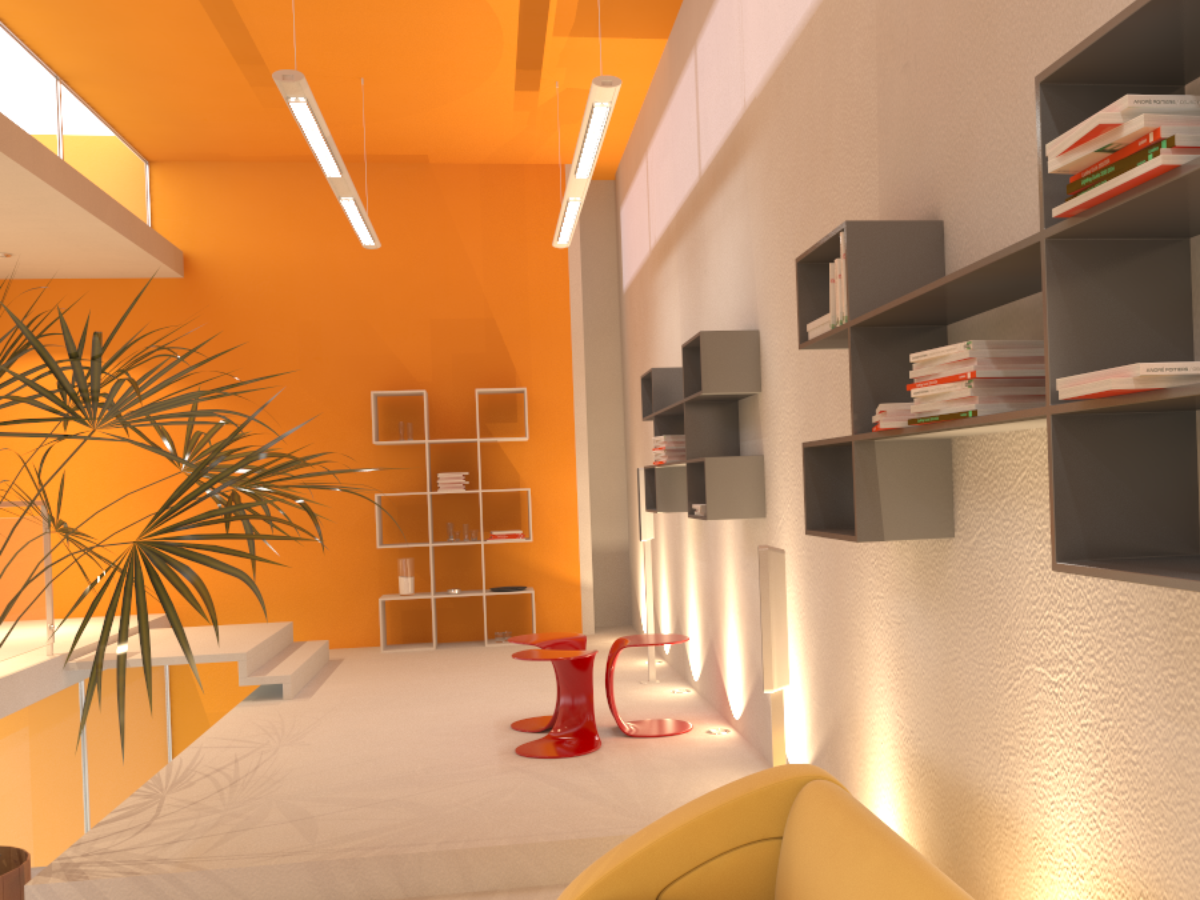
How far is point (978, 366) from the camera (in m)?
2.336
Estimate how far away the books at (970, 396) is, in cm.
233.5
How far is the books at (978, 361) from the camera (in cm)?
233.5
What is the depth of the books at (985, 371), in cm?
233.4
